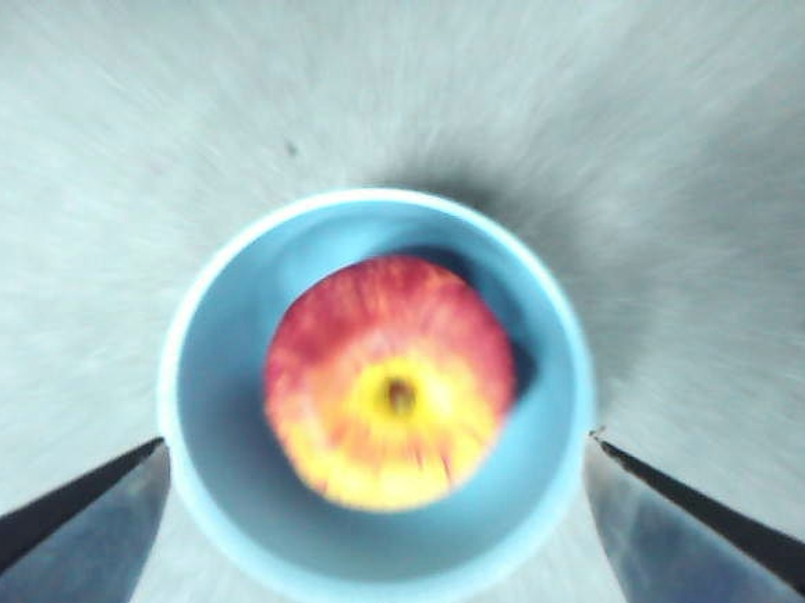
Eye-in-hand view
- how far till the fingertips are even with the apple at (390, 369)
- Approximately 0.034 meters
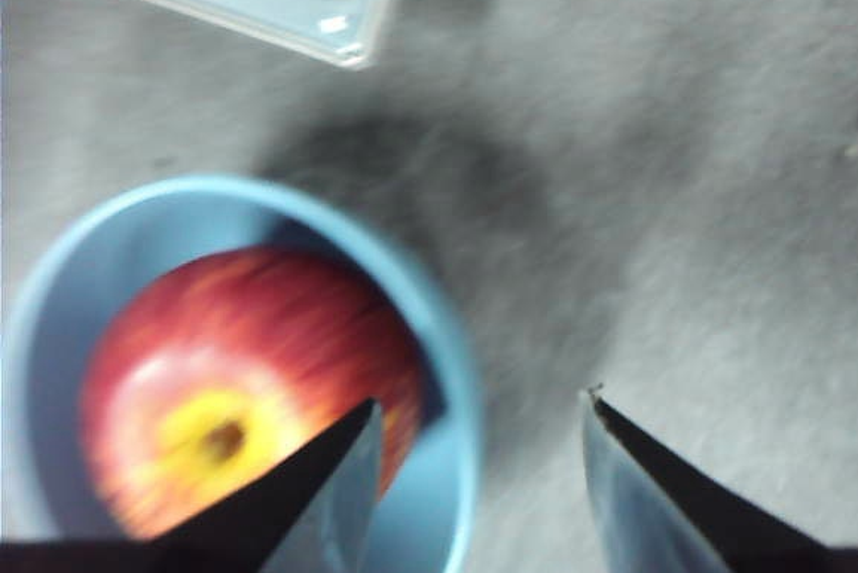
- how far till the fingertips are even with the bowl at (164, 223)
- Approximately 0.038 meters
